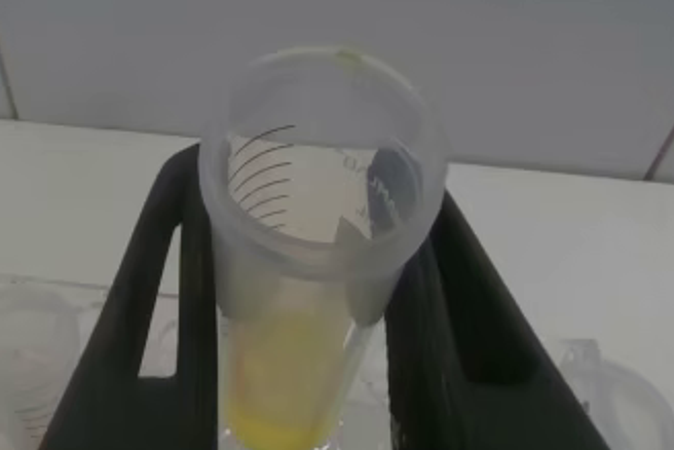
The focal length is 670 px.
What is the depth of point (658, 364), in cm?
30.9
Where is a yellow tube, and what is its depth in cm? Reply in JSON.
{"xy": [307, 278], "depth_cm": 9.4}
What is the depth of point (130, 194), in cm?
39.7
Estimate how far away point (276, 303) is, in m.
0.101
